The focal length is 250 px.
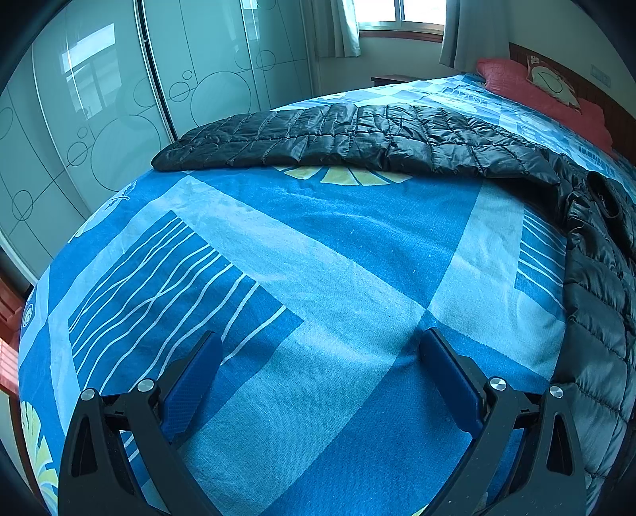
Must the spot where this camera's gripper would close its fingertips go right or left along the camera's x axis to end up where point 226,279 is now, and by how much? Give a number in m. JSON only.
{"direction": "left", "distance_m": 0.050}

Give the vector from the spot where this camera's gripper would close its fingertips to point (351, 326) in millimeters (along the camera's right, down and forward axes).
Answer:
(13, -8, -28)

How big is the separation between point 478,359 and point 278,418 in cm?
8.8

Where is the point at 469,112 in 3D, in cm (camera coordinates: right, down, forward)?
(31.4, -32.7, 36.9)

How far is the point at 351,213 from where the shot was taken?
0.146 meters

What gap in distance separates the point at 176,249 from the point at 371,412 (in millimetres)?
147

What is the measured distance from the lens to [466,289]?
0.355 ft

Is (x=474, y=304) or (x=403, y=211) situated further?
(x=403, y=211)

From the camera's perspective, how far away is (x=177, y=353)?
0.322 feet

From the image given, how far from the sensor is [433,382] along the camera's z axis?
8.4cm

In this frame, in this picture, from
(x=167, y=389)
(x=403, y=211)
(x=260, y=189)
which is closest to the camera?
(x=167, y=389)

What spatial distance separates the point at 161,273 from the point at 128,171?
1646 millimetres

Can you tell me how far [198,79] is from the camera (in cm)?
112.1

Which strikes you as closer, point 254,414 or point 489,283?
point 254,414

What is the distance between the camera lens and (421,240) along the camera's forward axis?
0.129 meters

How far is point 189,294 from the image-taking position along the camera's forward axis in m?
0.119

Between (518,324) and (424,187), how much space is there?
115 mm

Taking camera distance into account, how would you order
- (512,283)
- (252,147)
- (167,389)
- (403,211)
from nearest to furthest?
(167,389), (512,283), (403,211), (252,147)

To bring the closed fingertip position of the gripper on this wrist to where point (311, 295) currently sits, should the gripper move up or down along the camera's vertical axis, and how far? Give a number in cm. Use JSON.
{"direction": "up", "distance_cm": 2.1}

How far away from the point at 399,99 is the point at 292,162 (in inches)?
14.56

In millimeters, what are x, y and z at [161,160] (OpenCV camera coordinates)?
(-199, -132, 236)

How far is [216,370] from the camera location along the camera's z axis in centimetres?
9.3

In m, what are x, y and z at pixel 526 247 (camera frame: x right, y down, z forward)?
(0.138, -0.012, 0.120)

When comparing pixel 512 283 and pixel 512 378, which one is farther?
pixel 512 283

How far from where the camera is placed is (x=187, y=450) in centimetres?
6.9

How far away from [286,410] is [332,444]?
0.074 ft

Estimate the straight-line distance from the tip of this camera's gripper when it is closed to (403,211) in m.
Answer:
0.088
